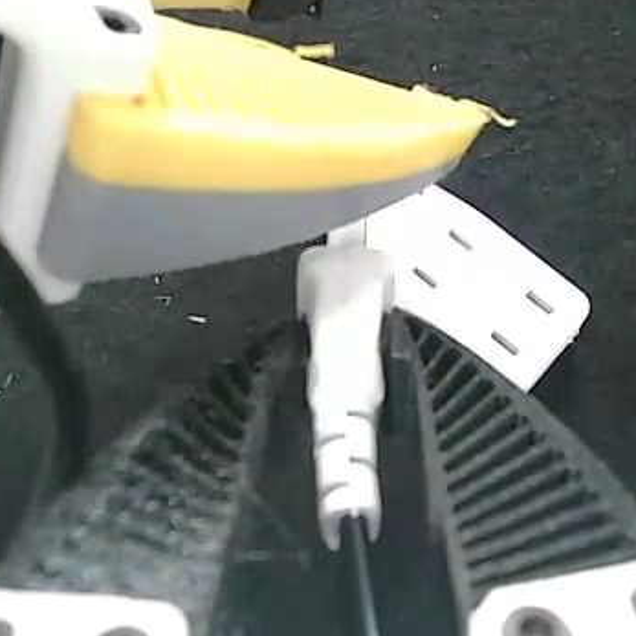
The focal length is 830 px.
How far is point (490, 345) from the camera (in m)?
0.167
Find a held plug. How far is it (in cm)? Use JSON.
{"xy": [339, 387], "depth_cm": 12.1}
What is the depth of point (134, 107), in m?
0.093
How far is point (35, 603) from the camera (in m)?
0.075
